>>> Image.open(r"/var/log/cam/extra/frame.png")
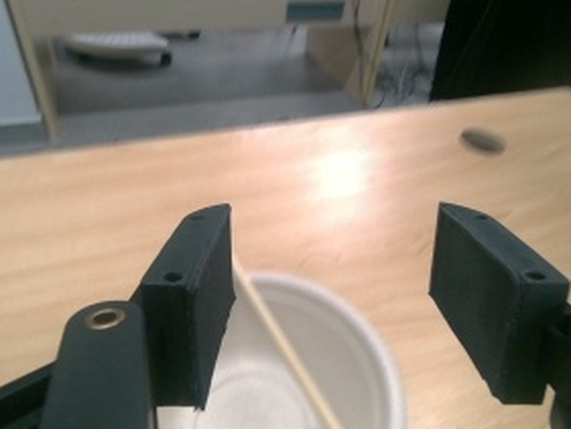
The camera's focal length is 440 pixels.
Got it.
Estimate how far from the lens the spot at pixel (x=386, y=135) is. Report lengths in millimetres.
472
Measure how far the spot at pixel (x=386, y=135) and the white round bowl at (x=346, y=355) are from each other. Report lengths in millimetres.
300
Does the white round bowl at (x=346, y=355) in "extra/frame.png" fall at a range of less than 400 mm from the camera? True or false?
True
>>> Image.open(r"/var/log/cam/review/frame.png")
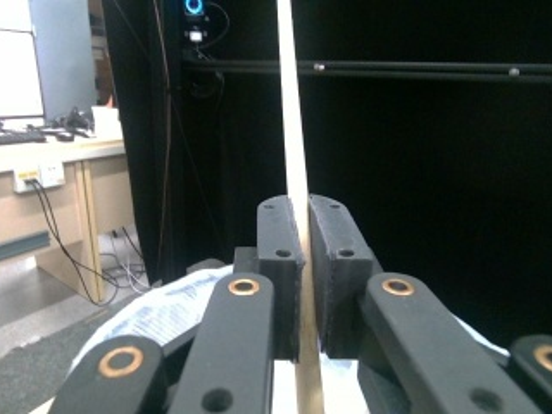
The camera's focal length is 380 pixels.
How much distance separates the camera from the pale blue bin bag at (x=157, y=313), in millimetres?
240
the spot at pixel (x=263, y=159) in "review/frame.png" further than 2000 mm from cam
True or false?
False
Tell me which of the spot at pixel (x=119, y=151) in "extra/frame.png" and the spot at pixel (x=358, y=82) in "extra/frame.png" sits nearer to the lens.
spot at pixel (x=119, y=151) in "extra/frame.png"
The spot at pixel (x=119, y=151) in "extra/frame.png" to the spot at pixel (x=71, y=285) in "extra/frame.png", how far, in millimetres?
154
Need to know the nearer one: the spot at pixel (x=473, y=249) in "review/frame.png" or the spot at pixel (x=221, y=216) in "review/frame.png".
spot at pixel (x=473, y=249) in "review/frame.png"
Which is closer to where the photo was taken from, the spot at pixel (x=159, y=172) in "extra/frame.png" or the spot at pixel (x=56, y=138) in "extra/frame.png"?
spot at pixel (x=159, y=172) in "extra/frame.png"
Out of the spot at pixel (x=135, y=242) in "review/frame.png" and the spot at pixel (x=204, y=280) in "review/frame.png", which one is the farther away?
spot at pixel (x=135, y=242) in "review/frame.png"
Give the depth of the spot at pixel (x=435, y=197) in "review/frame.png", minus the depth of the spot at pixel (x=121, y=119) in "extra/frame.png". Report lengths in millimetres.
-489
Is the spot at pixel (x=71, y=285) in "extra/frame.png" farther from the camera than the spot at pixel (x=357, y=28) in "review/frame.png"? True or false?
False
